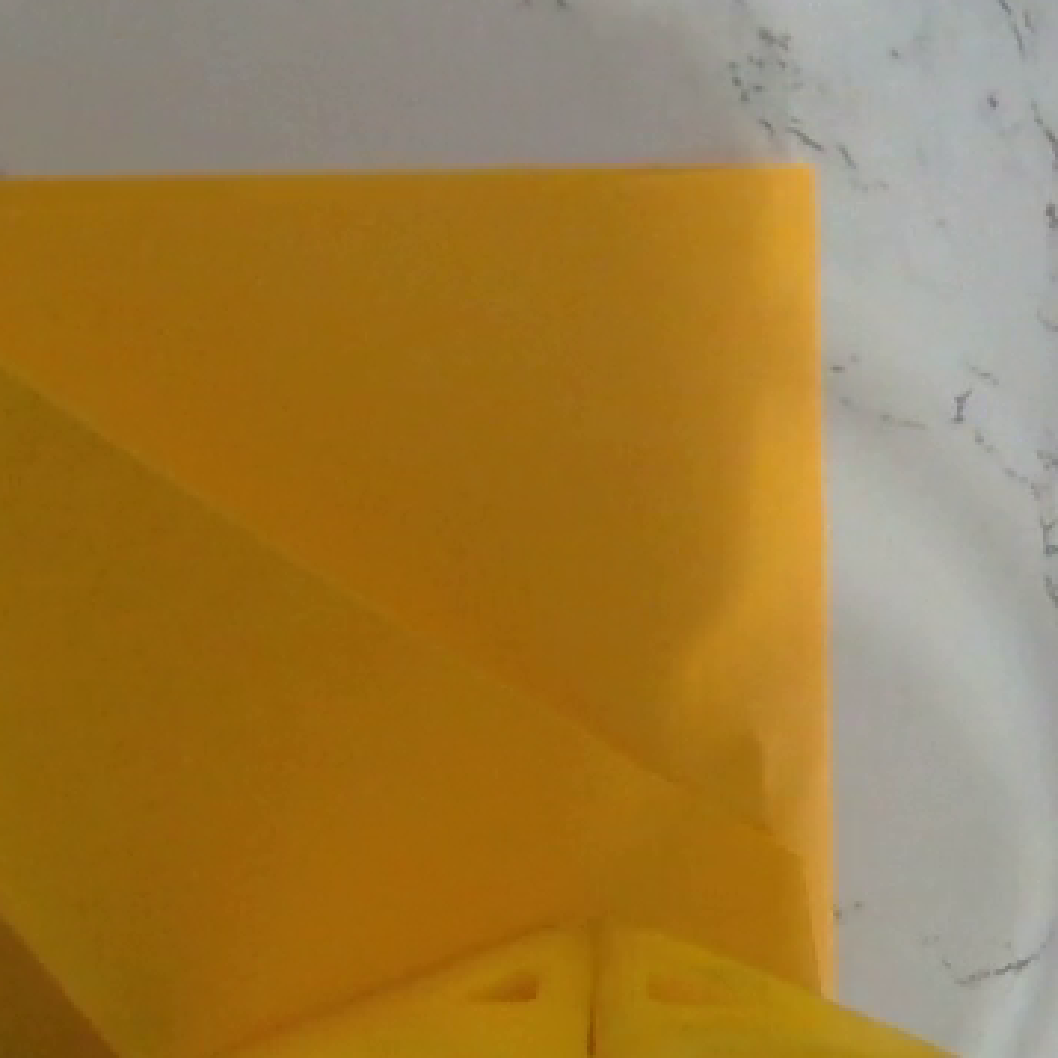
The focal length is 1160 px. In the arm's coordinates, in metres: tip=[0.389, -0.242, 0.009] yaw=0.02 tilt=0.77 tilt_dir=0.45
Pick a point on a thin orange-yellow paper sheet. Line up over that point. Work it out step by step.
Thin orange-yellow paper sheet: at (265, 579)
Where the gripper would land: (591, 987)
Gap right in the picture ≈ -0.027 m
Gap up in the picture ≈ 0.038 m
Picture right, in the arm's axes = (cos(yaw), sin(yaw)) = (cos(0.02), sin(0.02)) = (1.000, 0.020)
Picture up, in the arm's axes = (-sin(yaw), cos(yaw)) = (-0.020, 1.000)
Move = gap right × picture right + gap up × picture up = -0.027 × (1.000, 0.020) + 0.038 × (-0.020, 1.000) = (-0.028, 0.037) m
Goal = tip + move = (0.389, -0.242) + (-0.028, 0.037) = (0.361, -0.205) m
Distance to move = √((-0.028)² + 0.037²) = 0.046 m
Lined up to begin with (within 0.02 m)? 0.046 ≥ 0.02, so no
